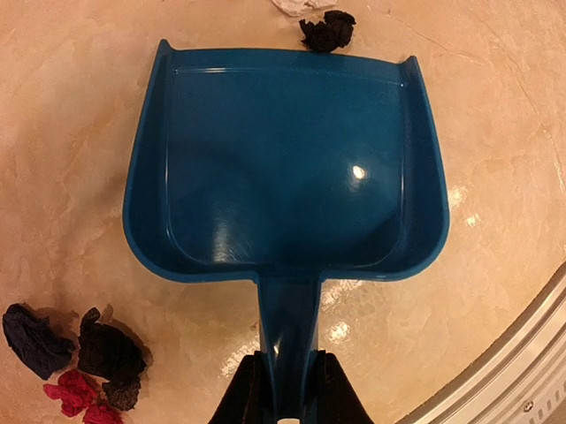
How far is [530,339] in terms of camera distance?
0.15 m

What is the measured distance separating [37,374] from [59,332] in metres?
0.03

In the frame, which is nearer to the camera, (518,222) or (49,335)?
(49,335)

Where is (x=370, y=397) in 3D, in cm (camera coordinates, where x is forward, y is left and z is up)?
(14.8, -4.8, -10.3)

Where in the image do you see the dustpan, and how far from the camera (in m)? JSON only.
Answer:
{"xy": [283, 168], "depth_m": 0.131}

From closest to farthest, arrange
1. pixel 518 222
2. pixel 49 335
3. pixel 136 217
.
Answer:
pixel 136 217 → pixel 49 335 → pixel 518 222

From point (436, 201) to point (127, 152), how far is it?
138 mm

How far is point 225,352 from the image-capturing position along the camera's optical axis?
14.2cm

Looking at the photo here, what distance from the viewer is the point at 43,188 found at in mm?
133

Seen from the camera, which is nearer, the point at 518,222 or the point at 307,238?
the point at 307,238

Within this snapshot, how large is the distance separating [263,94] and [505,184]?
143mm

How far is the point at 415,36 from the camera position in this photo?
14.2 centimetres

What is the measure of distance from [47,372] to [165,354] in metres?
0.08

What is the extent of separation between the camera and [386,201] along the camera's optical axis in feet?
0.43

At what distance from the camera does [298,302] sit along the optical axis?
0.295 feet

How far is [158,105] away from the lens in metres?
0.12

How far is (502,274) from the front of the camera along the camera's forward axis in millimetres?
151

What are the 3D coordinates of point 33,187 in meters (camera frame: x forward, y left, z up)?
(0.132, 0.137, 0.014)
